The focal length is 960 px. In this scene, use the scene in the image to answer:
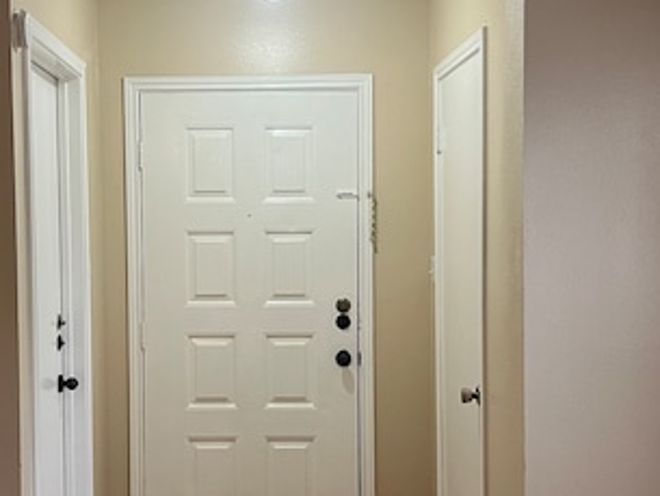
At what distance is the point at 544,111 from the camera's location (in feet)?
8.34

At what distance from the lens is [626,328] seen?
2.57 meters

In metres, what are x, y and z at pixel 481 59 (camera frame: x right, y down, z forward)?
(0.46, -0.57, 2.99)

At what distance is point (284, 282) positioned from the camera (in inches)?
152

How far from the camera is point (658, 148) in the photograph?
2.57m

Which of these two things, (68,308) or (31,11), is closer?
(31,11)

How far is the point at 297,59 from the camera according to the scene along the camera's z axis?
12.6 feet

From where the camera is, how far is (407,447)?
389 centimetres

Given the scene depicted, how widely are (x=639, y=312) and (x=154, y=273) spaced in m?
1.96

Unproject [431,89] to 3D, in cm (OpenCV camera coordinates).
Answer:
(40, -62, 385)

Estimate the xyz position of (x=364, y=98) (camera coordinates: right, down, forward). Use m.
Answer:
(0.13, -0.59, 3.85)

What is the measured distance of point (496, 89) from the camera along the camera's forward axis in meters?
2.85

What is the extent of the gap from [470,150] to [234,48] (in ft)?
3.78

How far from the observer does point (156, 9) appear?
12.4 ft

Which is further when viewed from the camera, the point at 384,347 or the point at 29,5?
the point at 384,347

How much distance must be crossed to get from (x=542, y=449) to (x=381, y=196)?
1.55 m

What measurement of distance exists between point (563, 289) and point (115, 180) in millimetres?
1954

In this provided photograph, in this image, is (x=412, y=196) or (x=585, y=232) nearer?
(x=585, y=232)

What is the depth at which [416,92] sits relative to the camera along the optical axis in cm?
388

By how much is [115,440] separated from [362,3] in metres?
2.01

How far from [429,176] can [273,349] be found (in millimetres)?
933
